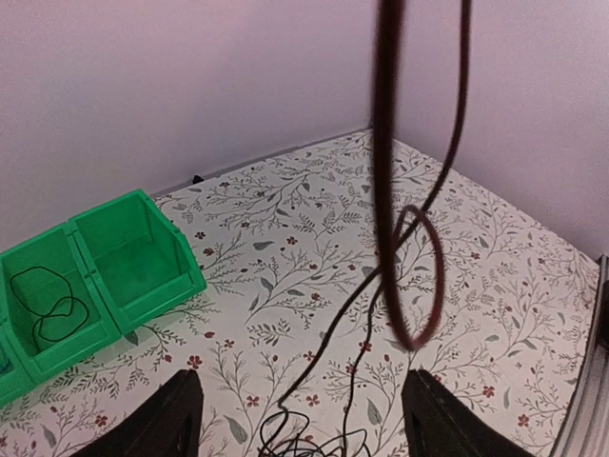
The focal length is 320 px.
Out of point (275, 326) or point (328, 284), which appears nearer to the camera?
point (275, 326)

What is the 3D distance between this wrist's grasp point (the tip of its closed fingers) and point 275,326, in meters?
0.292

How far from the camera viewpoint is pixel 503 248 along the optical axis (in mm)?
526

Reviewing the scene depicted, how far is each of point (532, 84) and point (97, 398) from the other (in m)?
0.931

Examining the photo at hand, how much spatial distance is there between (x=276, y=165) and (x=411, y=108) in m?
0.442

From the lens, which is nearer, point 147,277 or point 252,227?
point 147,277

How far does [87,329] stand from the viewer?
0.286 m

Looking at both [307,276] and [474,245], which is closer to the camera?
[307,276]

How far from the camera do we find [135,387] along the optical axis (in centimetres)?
29.0

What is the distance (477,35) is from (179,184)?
0.752 m

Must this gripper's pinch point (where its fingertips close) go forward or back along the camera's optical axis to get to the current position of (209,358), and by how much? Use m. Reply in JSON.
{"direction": "forward", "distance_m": 0.238}

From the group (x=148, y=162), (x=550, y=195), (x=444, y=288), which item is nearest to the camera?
(x=444, y=288)

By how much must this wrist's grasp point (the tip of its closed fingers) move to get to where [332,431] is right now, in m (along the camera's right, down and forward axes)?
(0.031, 0.157, 0.186)

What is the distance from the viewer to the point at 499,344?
0.367 meters

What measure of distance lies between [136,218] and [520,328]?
23.38 inches

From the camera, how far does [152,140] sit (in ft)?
1.721

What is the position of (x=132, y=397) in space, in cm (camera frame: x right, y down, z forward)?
(-18.0, 18.5, 28.0)

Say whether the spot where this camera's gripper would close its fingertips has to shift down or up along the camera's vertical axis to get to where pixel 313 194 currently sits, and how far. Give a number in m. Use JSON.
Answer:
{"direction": "up", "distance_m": 0.106}

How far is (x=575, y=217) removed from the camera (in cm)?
56.8

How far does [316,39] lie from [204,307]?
589mm

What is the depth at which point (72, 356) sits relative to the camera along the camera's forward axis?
0.878ft

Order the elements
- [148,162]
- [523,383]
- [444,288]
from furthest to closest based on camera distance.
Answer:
[148,162] > [444,288] > [523,383]

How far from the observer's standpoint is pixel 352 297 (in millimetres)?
419

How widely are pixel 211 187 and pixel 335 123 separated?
0.405 metres

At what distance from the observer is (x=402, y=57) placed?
0.787m

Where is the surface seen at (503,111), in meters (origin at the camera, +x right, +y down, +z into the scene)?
(0.476, -0.263, 0.630)

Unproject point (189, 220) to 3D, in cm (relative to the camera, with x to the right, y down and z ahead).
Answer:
(-18.2, -0.6, 51.0)
